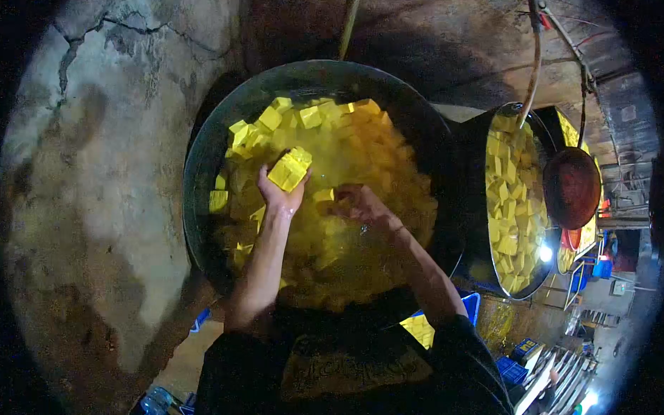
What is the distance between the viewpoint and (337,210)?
0.44 metres

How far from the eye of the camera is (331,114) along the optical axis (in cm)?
51.9

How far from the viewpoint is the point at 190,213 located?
0.35m

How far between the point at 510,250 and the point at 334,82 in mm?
614

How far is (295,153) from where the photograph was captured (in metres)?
0.43

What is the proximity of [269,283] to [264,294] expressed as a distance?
2.2cm

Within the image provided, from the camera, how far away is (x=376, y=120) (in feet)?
1.73

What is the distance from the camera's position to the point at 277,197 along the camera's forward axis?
40.1 centimetres

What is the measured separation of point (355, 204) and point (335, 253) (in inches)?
5.81

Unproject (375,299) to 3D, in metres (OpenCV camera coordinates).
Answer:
(0.104, 0.220, 0.482)

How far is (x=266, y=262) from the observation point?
0.35 m

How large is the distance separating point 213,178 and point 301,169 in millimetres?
207

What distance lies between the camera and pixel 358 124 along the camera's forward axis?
52.9 cm

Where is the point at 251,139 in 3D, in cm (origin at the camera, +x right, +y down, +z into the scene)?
(-18.7, -15.6, 46.6)

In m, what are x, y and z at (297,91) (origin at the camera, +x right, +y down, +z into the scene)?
(-0.081, -0.277, 0.466)

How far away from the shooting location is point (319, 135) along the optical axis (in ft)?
1.75
